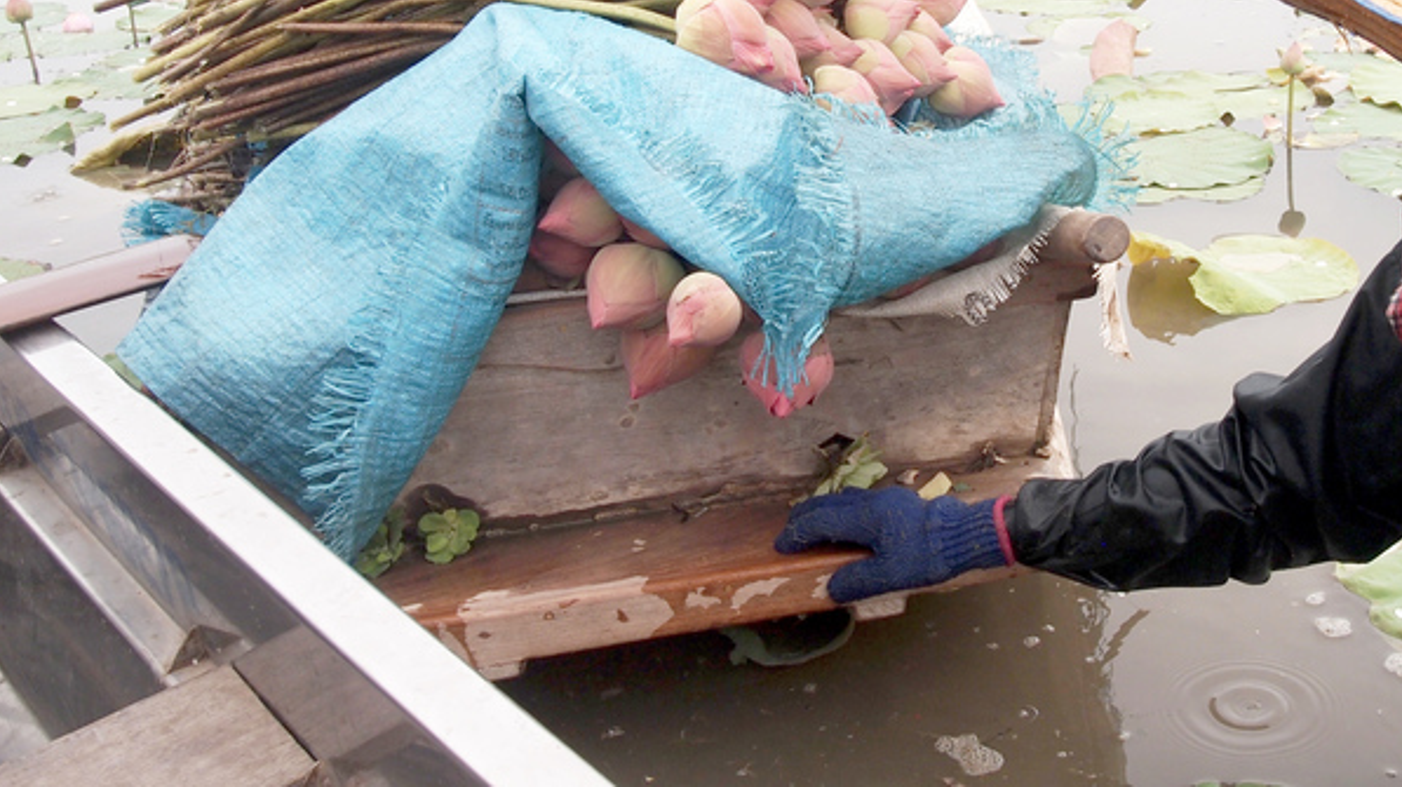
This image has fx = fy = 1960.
Measured from the camera, the wooden plank at (x=719, y=431) is 169 cm away.
The depth of the blue woven sack at (x=459, y=217) is 155 cm.
Measured from the camera, pixel (x=412, y=416) is 156 cm away.
From the viewpoint of this photo, pixel (x=1208, y=374) is 221 cm away.
Of pixel (x=304, y=569) and pixel (x=912, y=395), the camera is closer to pixel (x=304, y=569).
The blue knit glove at (x=895, y=539) lies at a distance from the blue woven sack at (x=459, y=217) of about 44 cm.
The camera sees the blue knit glove at (x=895, y=539) at a depth of 162 cm.
